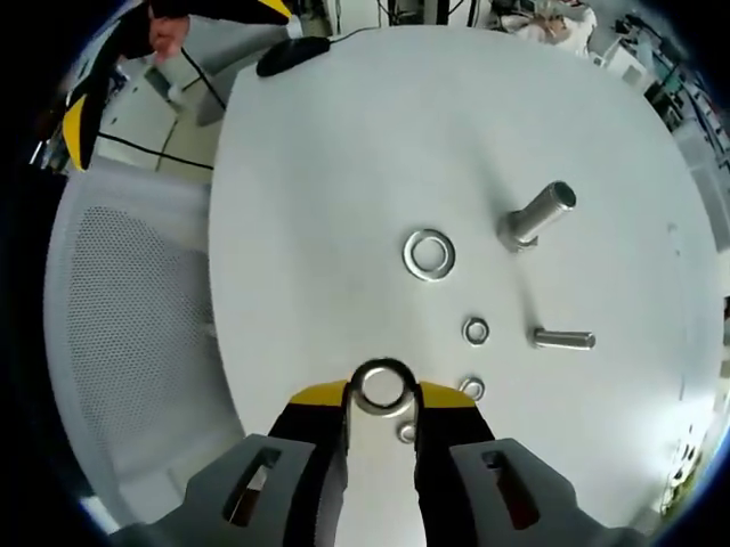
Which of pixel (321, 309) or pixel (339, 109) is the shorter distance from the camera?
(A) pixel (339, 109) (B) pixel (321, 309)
B

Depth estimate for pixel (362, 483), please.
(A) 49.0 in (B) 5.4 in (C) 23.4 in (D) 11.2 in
B

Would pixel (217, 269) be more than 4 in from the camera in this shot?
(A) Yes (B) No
A

